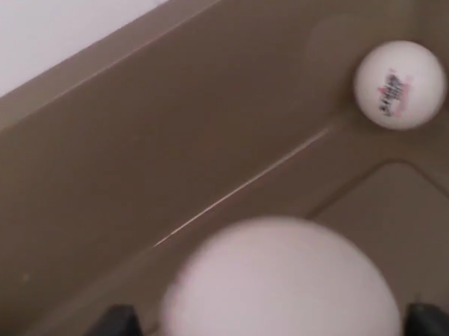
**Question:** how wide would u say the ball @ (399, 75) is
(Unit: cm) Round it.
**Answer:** 4 cm

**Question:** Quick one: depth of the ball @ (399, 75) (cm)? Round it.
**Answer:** 31 cm

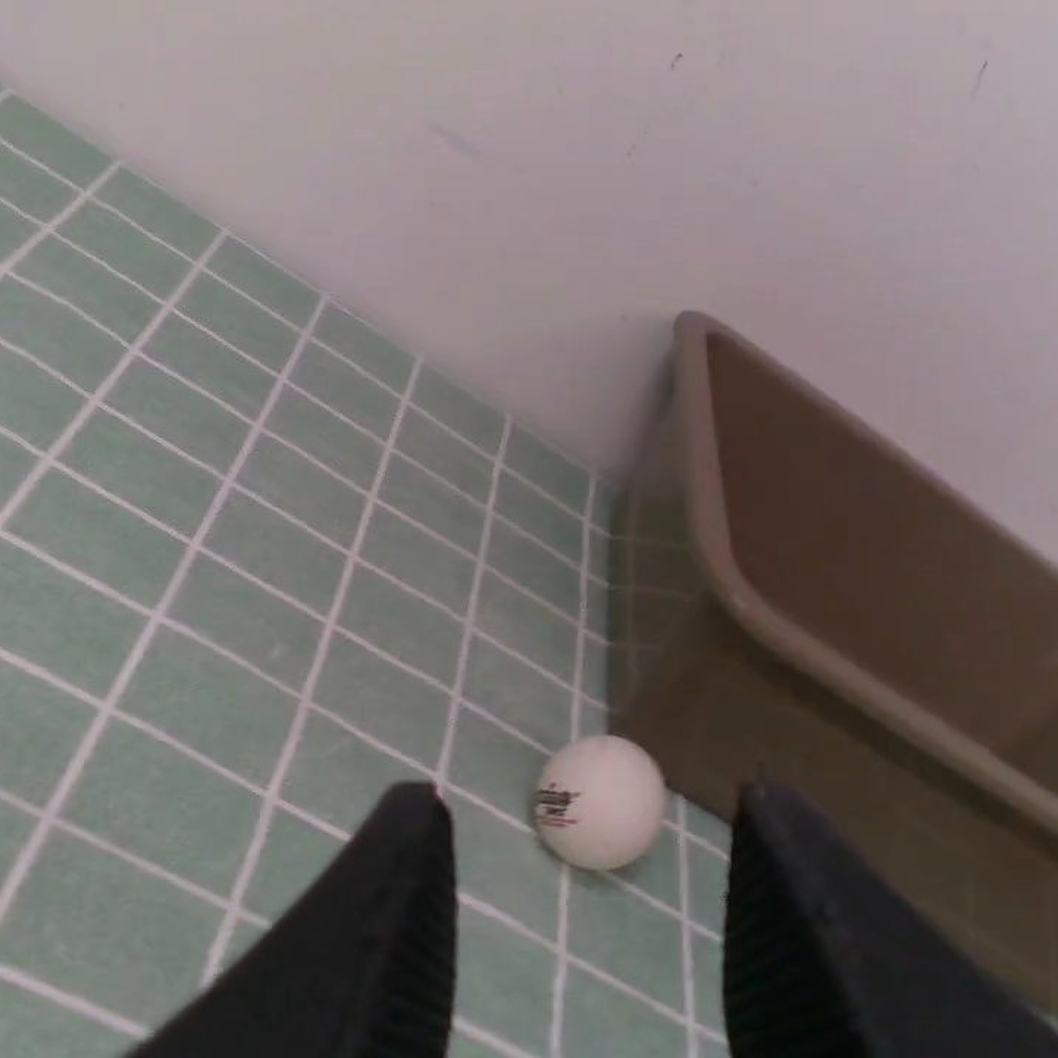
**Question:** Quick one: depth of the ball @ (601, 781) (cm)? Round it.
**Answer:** 40 cm

